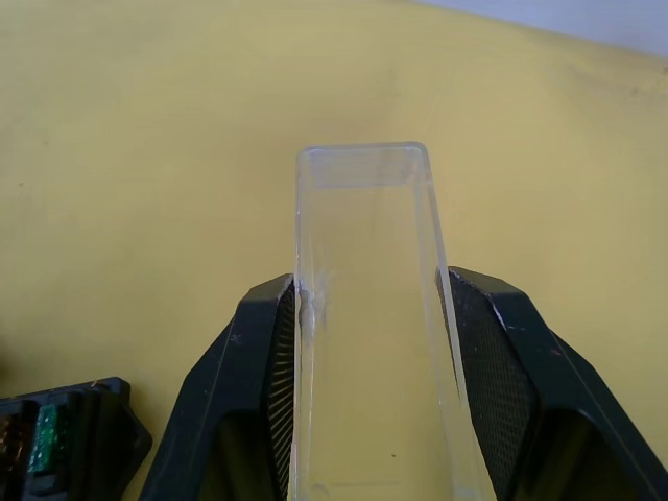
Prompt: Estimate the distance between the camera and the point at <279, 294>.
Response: approx. 7.8 centimetres

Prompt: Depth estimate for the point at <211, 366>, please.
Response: approx. 6.4 centimetres

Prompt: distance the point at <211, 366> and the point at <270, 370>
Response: approx. 0.9 centimetres

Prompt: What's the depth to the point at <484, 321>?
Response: approx. 7.3 centimetres

